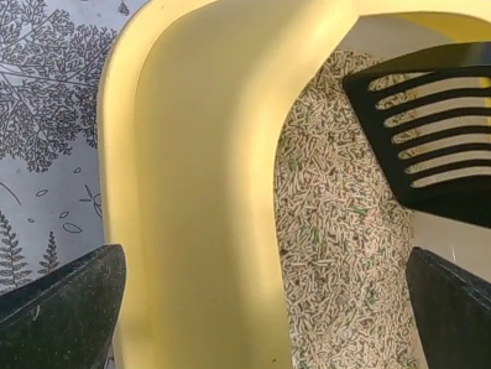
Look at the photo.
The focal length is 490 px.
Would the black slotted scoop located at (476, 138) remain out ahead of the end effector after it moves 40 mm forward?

Yes.

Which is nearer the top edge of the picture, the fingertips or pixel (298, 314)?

The fingertips.

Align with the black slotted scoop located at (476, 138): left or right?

right

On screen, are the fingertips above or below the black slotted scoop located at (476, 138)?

Below.

